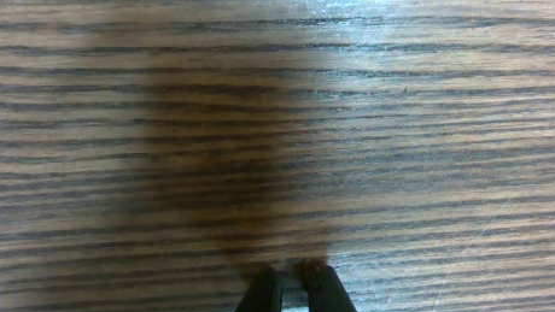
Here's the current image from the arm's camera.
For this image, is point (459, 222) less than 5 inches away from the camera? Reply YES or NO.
YES
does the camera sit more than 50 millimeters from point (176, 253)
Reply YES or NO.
YES
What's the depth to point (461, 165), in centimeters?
about 9.2 centimeters
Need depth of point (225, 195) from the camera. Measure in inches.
about 3.6 inches
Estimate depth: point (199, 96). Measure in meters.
about 0.085 meters
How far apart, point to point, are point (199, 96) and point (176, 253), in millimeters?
about 37 millimeters
